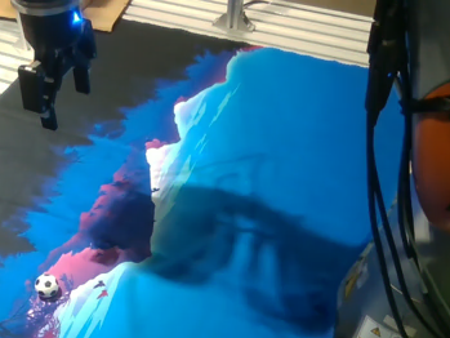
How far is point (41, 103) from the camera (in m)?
0.748
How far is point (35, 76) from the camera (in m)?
0.718
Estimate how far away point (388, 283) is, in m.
0.676
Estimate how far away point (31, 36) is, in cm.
71.8
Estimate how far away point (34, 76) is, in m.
0.717
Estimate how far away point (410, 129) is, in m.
0.510
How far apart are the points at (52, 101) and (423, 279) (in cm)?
49.4
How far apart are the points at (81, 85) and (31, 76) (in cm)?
14.0
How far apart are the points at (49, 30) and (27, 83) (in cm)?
7.0
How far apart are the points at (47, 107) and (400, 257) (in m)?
0.466
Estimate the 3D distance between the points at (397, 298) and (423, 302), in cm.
2.8
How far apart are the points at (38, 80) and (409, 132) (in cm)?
42.9
